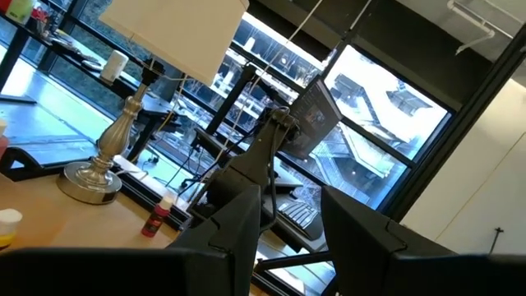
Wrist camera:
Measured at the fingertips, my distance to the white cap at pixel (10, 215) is 41 cm.
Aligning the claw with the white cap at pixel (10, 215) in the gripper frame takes 34 cm left and 14 cm down.
